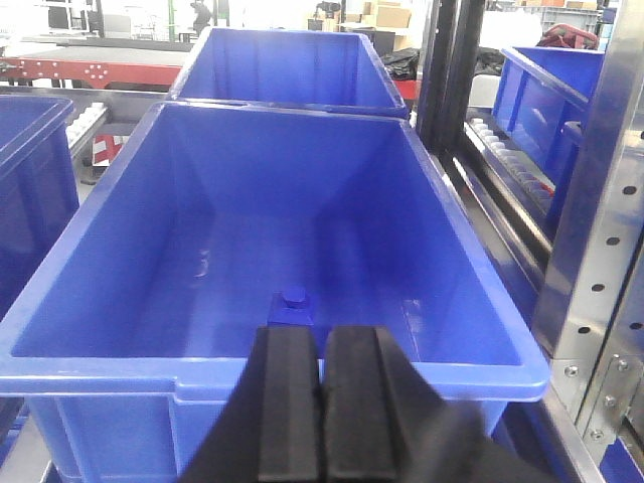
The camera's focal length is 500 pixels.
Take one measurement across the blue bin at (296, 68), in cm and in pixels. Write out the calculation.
True span ≈ 35.0 cm
Edge pixels: (186, 60), (388, 76)
Span in the image = √((388 - 186)² + (76 - 60)²) = 203 px
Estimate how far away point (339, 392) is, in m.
0.09
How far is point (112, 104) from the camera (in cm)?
105.6
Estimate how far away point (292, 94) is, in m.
1.11
